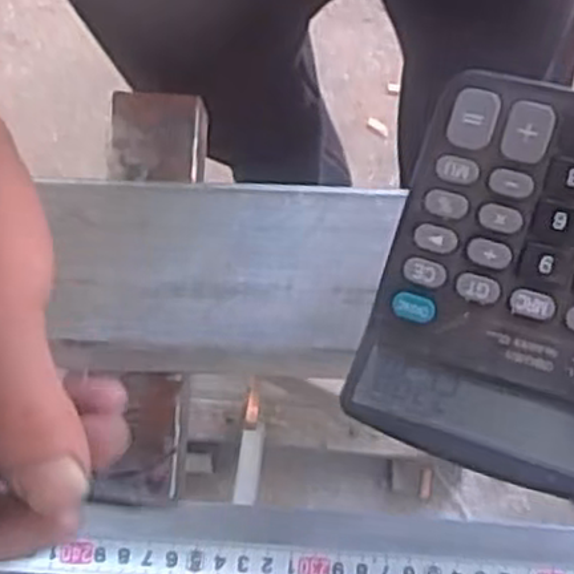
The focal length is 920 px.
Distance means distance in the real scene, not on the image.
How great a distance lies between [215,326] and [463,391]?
0.121 meters

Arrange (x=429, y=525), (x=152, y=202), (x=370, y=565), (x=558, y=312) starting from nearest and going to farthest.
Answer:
(x=558, y=312) < (x=370, y=565) < (x=152, y=202) < (x=429, y=525)

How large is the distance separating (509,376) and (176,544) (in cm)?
15.7

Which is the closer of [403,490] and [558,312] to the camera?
[558,312]

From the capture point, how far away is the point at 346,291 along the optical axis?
0.409 metres

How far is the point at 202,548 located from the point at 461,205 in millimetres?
178

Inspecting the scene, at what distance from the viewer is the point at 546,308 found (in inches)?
13.37

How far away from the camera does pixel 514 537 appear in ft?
3.789

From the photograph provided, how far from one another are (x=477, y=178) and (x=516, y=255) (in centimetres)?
3.3

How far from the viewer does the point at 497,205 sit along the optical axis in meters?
0.349

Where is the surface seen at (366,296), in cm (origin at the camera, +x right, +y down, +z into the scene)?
(3.5, 0.5, 40.6)

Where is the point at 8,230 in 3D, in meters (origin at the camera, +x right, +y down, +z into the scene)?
(-0.075, -0.015, 0.254)

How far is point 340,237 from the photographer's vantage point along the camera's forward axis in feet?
1.359

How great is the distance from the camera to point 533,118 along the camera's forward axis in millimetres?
347

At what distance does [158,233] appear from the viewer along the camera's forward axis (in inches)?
16.70

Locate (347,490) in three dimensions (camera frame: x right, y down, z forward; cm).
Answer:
(7.8, 26.3, 118.0)

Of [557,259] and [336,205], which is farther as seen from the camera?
[336,205]

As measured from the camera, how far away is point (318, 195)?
421mm

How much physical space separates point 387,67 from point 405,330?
105.1 cm

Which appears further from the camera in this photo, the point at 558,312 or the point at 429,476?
the point at 429,476

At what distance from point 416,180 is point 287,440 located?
2.828 ft

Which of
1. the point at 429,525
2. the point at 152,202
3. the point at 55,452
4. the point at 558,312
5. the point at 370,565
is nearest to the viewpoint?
the point at 55,452

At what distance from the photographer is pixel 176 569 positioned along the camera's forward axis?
386mm
